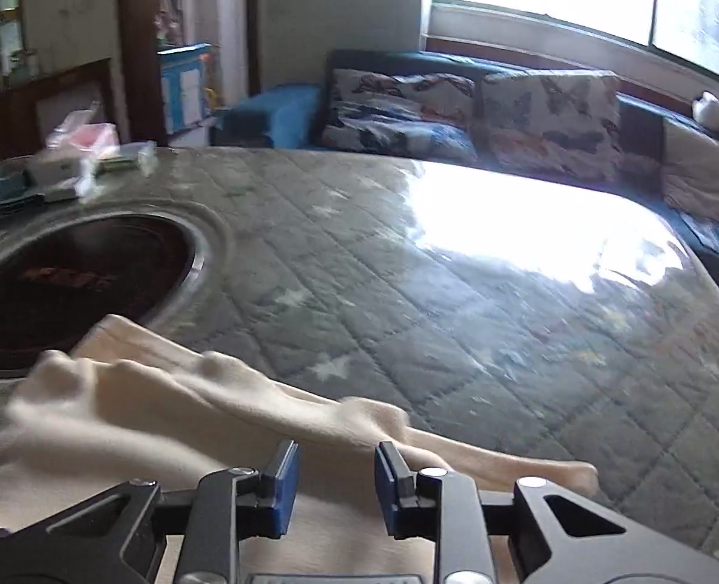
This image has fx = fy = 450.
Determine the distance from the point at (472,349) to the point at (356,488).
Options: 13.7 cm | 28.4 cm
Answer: 13.7 cm
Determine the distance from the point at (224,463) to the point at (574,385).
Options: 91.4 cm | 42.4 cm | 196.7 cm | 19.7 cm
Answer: 19.7 cm
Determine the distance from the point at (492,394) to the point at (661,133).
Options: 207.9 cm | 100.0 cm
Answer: 207.9 cm
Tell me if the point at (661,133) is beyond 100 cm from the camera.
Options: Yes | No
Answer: Yes
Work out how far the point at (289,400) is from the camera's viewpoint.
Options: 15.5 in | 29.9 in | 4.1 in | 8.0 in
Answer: 8.0 in
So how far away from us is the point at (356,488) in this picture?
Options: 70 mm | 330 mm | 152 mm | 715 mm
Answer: 152 mm
